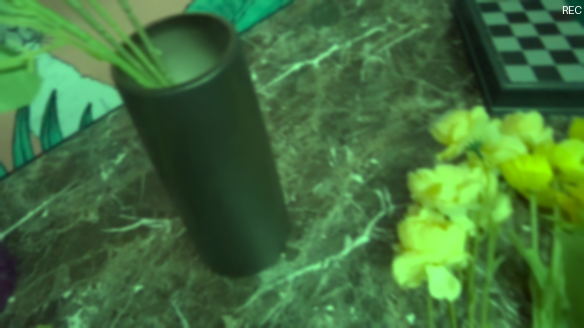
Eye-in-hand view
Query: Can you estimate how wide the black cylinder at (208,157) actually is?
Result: 7.5 cm
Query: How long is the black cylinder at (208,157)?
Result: 21.6 cm
